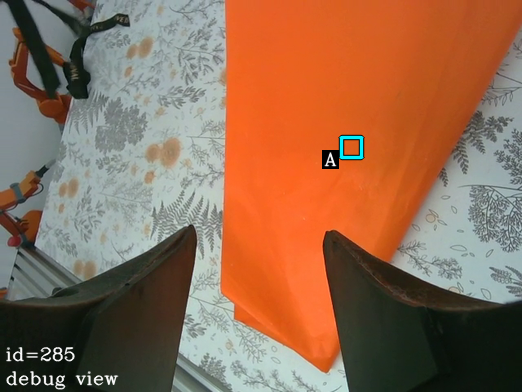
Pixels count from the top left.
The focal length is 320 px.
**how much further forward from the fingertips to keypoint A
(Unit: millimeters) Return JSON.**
{"answer_mm": 135}

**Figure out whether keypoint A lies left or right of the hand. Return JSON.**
{"answer": "right"}

